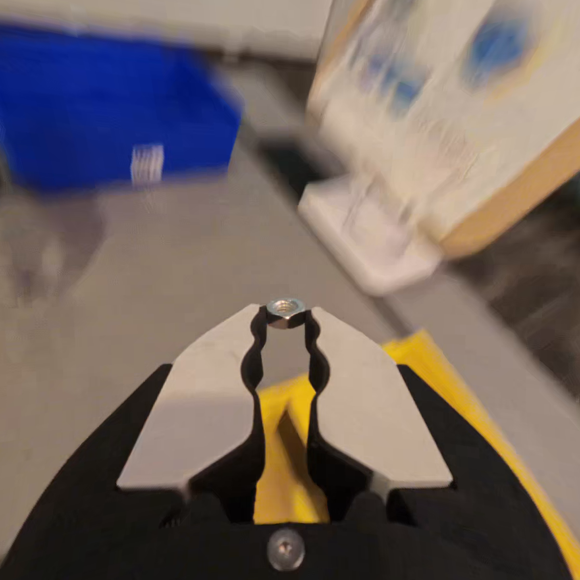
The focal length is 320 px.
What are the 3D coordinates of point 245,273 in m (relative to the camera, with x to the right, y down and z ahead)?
(-0.059, -0.017, 0.431)

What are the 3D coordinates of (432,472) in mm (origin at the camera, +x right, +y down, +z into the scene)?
(29, 38, 62)

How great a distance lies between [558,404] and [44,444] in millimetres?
604

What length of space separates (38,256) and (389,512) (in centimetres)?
44.3

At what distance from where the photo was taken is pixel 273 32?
116.44 inches

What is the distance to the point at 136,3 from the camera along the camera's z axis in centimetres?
238.2

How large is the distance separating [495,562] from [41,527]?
7.8cm

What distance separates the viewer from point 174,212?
0.468 meters

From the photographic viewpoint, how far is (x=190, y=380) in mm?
87

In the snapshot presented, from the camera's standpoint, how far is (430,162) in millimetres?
368

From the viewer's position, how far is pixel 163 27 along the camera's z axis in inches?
100.07

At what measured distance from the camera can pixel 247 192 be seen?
54.0 cm

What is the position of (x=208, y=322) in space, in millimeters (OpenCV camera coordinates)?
(-95, 41, 370)

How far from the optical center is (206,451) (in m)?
0.066

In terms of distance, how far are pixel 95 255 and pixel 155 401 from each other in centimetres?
37.3

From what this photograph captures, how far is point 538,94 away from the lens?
0.305 m
